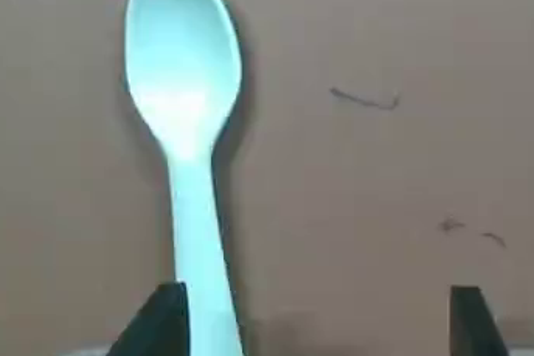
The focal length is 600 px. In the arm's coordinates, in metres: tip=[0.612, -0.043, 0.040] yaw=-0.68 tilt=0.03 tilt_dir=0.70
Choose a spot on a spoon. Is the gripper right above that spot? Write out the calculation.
Spoon: at (183, 52)
Going straight down, the gripper lands at: (328, 262)
Offset right in the image ≈ -0.042 m
Offset up in the image ≈ 0.065 m
Image right, in the arm's axes = (cos(yaw), sin(yaw)) = (cos(-0.68), sin(-0.68)) = (0.778, -0.629)
Image up, in the arm's axes = (-sin(yaw), cos(yaw)) = (0.629, 0.778)
Move = offset right * image right + offset up * image up = -0.042 * (0.778, -0.629) + 0.065 * (0.629, 0.778) = (0.008, 0.077) m
New position = tip + move = (0.612, -0.043) + (0.008, 0.077) = (0.620, 0.034) m
Distance to move = sqrt(0.008^2 + 0.077^2) = 0.077 m
Lined up (within 0.02 m)? 0.077 >= 0.02, so no
